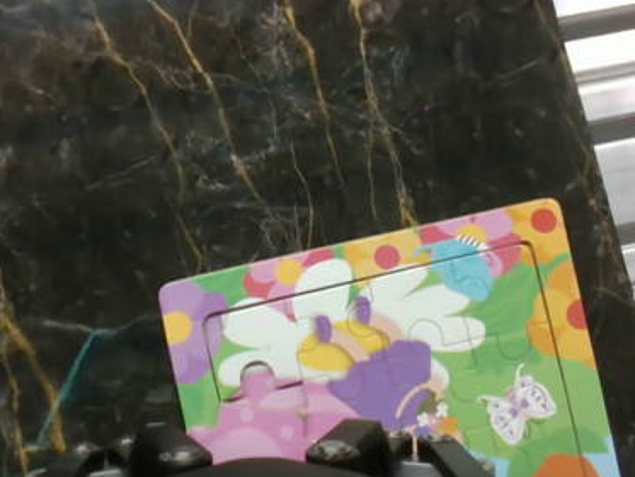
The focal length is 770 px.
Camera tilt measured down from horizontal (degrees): 83
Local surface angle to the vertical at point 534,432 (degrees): 90
